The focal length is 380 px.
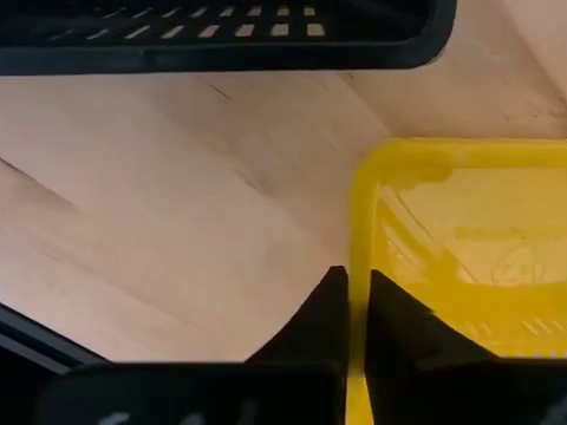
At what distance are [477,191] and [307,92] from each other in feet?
0.218

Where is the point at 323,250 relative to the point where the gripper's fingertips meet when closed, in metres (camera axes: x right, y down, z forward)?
(-0.006, -0.005, 0.033)

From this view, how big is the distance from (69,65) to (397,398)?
0.080m

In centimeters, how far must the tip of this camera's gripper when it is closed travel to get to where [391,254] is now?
3.4

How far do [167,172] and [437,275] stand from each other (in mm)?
103

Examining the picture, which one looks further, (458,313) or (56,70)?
(458,313)

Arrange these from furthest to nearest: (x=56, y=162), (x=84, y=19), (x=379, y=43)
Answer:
(x=56, y=162)
(x=84, y=19)
(x=379, y=43)

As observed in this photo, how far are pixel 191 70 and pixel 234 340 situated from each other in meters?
0.121

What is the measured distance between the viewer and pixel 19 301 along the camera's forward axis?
15.7 centimetres

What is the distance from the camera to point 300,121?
0.121 metres

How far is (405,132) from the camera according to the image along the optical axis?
0.121 metres

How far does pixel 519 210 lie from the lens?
127 millimetres

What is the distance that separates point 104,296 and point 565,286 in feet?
0.585

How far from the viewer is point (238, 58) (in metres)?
0.067

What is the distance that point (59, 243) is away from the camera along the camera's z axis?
145 mm

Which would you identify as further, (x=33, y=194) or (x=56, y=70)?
(x=33, y=194)

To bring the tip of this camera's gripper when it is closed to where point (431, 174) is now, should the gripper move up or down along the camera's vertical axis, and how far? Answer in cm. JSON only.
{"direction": "up", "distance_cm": 3.2}

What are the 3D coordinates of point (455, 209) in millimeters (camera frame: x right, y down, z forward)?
(60, -1, 129)

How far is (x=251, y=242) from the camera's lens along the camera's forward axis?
0.141 metres

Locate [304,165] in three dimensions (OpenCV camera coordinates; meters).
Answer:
(0.007, -0.015, 0.128)

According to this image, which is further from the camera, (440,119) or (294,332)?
(440,119)

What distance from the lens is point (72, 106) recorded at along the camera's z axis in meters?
0.124

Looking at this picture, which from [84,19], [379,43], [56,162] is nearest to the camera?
[379,43]

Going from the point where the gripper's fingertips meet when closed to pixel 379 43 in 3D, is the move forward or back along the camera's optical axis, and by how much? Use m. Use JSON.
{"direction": "back", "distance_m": 0.044}

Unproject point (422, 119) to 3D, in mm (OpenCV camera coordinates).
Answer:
(45, -30, 119)

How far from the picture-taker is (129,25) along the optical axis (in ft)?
0.284

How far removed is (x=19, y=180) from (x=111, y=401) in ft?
0.411
